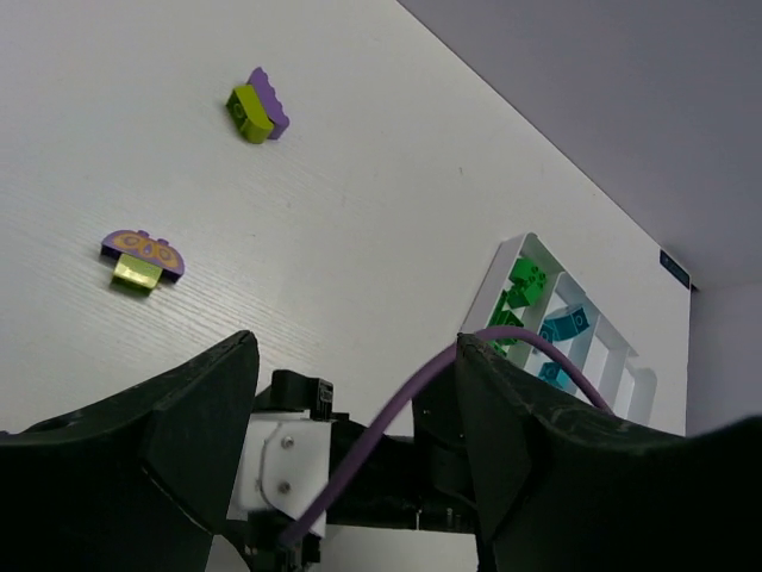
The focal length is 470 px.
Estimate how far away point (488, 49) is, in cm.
63.9
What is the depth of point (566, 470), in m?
0.063
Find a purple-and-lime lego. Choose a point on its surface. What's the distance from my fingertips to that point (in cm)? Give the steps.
Where the fingertips would meet: at (355, 343), depth ≈ 14.9 cm
Purple-and-lime lego: at (257, 80), depth ≈ 44.3 cm
Ahead = object depth - fingertip depth = 44.3 - 14.9 = 29.4 cm
Right of the fingertips ≈ -10.4 cm
Down from the fingertips ≈ -21.7 cm
Distance = √(ahead² + right² + down²) = √(29.4² + (-10.4)² + (-21.7)²) = 38.0 cm
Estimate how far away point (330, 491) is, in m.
0.219
